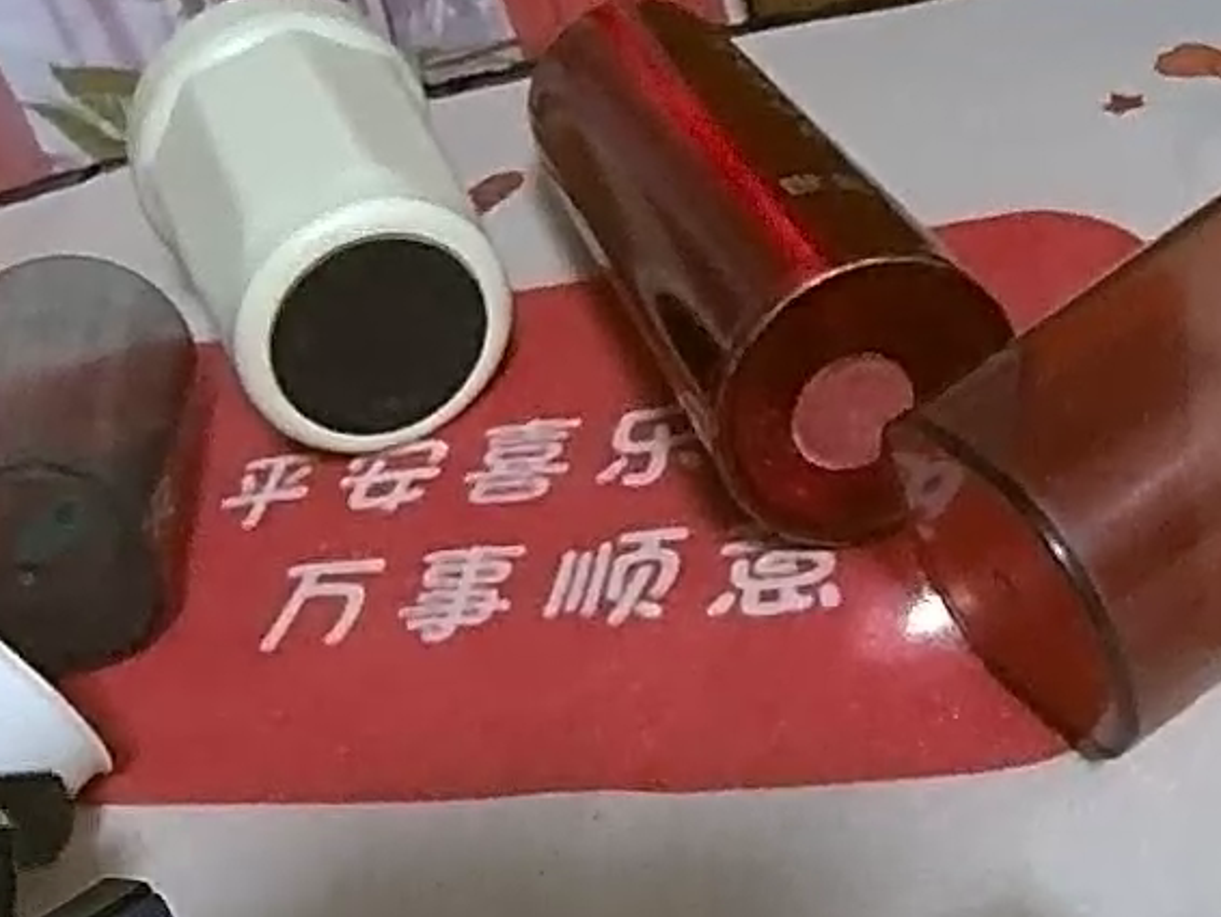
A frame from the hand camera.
How wide is the white cup at (303, 193), so I know how far to open the claw?
a. 13.9 cm
b. 7.0 cm
c. 1.8 cm
d. 3.5 cm
Answer: b
Who is nearer to the camera, the glossy red metallic cylinder at (794, 311) or the white cup at (303, 193)?
a. the white cup
b. the glossy red metallic cylinder
Answer: b
How far is the translucent brown tumbler at (1165, 475) from where the picture was taken?
a. 43.9 cm
b. 81.5 cm
c. 23.7 cm
d. 12.7 cm
Answer: c
